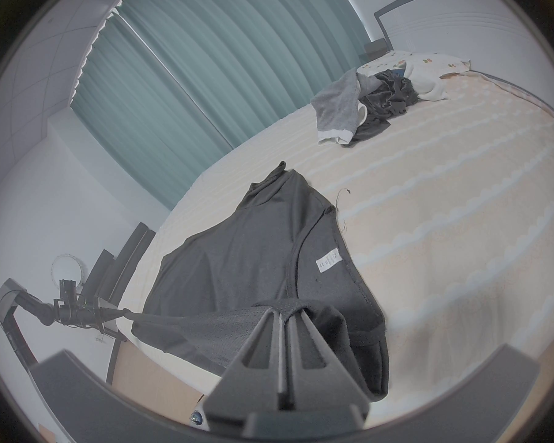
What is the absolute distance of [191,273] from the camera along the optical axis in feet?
1.14

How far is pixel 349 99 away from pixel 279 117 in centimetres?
129.1

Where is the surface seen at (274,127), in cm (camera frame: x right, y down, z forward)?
(-1.8, -62.9, 96.9)

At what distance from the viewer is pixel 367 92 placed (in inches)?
11.98

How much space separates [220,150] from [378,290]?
186.8cm

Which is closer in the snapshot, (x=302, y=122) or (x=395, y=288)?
(x=395, y=288)

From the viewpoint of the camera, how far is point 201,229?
497 millimetres

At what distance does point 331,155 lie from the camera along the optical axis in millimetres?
344

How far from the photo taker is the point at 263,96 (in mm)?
1224

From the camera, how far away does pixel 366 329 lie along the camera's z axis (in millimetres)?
113

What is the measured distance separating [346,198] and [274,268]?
15.6 cm

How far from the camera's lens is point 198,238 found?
0.44 meters

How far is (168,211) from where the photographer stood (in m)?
2.32

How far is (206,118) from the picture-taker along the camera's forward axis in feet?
4.45

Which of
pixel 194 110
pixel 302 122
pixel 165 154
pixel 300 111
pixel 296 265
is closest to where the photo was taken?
pixel 296 265

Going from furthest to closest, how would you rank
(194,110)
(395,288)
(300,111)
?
(194,110) → (300,111) → (395,288)

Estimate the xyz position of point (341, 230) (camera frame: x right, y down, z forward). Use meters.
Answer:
(0.089, 0.013, 0.207)

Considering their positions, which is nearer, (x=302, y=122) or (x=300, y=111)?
(x=302, y=122)

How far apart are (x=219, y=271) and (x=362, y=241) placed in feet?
0.84

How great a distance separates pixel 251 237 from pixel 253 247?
29mm

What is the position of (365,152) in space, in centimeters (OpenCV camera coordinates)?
(18.0, -14.2, 28.4)

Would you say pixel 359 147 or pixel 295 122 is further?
pixel 295 122

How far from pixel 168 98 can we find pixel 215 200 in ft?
5.07
